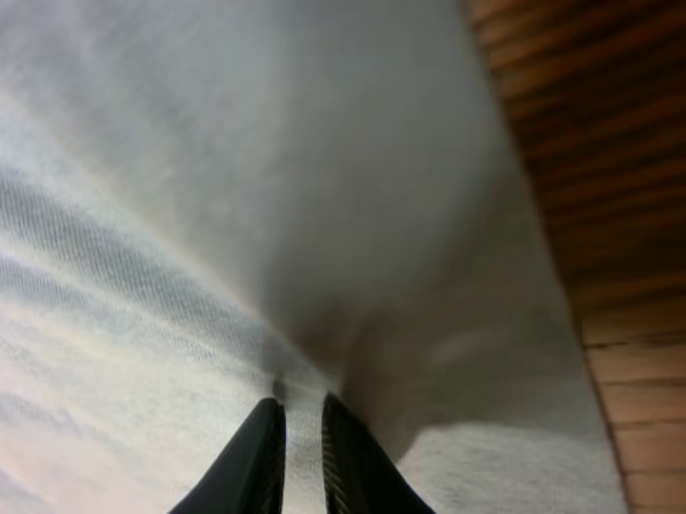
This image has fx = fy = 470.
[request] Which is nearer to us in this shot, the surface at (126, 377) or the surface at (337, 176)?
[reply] the surface at (337, 176)
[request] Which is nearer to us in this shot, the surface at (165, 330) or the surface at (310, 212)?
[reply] the surface at (310, 212)
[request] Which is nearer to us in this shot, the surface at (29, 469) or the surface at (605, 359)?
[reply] the surface at (605, 359)
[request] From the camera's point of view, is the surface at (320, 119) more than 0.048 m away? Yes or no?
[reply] yes
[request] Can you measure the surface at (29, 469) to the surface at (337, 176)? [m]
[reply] about 0.188 m
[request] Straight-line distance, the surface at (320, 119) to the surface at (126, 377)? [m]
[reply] about 0.086 m
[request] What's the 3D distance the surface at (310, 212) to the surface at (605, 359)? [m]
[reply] about 0.047 m
